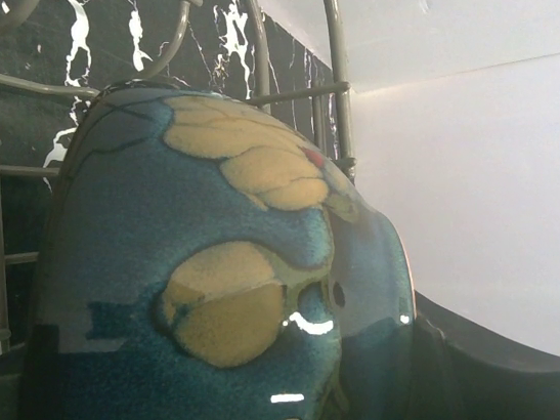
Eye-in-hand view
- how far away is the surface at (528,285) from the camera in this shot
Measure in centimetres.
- around 46.3 centimetres
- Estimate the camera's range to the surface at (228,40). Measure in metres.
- around 0.285 metres
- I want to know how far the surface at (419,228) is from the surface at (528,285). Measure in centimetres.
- around 12.7 centimetres
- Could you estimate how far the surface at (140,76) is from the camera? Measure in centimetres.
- around 20.9 centimetres
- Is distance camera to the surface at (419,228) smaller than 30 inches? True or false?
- true
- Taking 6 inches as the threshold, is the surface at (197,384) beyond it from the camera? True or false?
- false
